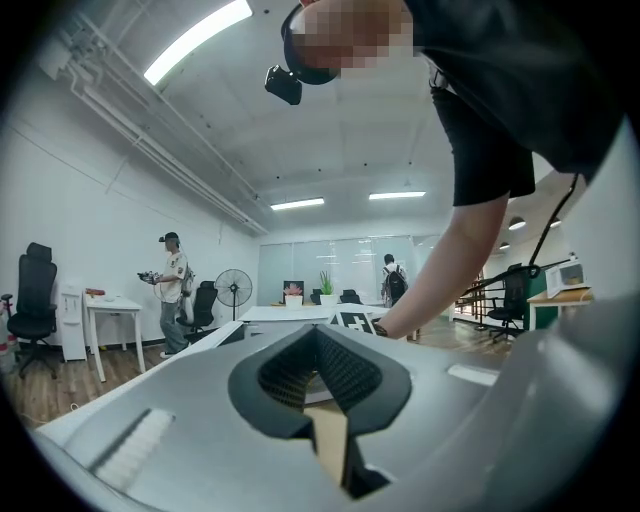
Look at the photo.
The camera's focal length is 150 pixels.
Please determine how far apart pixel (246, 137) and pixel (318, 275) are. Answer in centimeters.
366.5
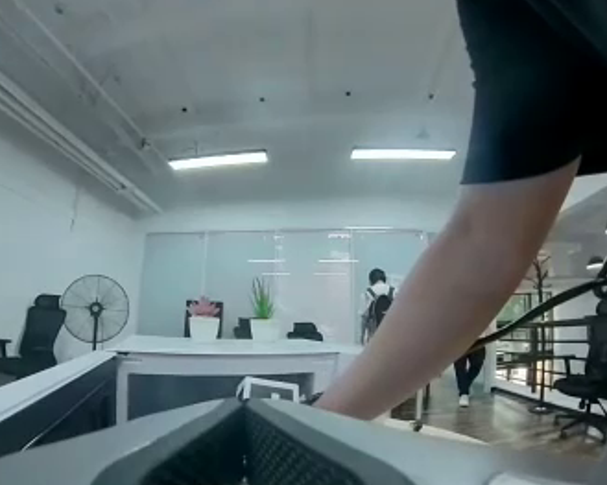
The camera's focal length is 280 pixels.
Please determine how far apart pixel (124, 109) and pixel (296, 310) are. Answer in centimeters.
384.7
